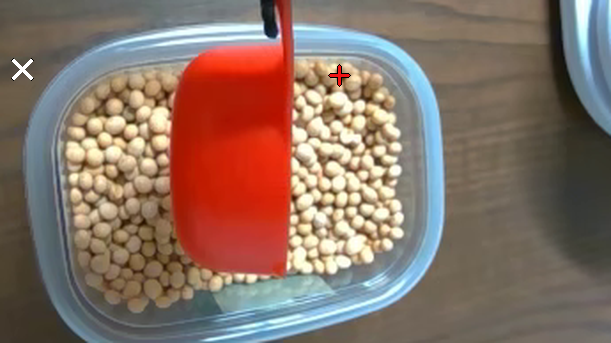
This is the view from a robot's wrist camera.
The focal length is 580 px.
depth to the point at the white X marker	24.5 cm
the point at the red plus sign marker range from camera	24.0 cm
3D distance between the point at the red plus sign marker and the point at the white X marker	13.8 cm
